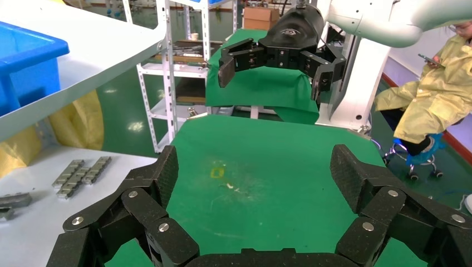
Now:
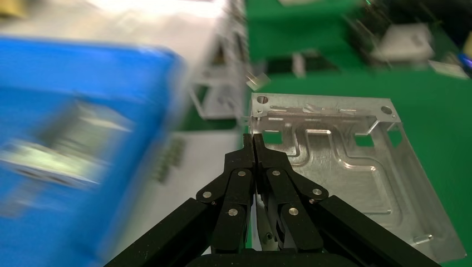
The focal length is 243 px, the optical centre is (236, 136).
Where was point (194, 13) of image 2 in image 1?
[120, 39]
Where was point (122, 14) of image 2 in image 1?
[49, 23]
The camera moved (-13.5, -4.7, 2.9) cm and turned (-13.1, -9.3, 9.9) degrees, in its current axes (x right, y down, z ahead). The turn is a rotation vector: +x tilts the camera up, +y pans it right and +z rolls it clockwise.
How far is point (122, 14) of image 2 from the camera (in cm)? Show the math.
Match in image 1: (49, 23)
Lens distortion: small
Without the rotation = (49, 23) rotated by (13.1, 9.3, -9.9) degrees = (67, -2)
Disparity in x = 67 - 122 = -55 px
Pixels from centre = 67 - 236 = -169 px
Depth = (focal length * move right - pixels from centre * move ahead) / disparity = (243 * (-13.5) - (-169) * 2.9) / (-55) = (-3280.5 - (-490.1)) / (-55) = -2790.4 / (-55) = 50.7 cm
